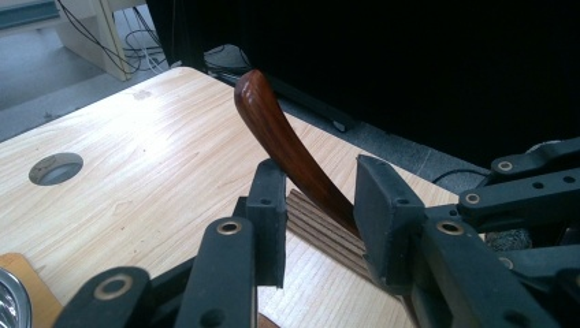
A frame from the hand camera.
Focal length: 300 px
* **camera-to-point <123, 185> distance:** 313 mm
* **closer one (point <353, 219>, point <107, 92>):** point <353, 219>
* **point <62, 138> distance from lens:** 354 mm
* **sensor-to-point <244, 252> distance:** 61 mm
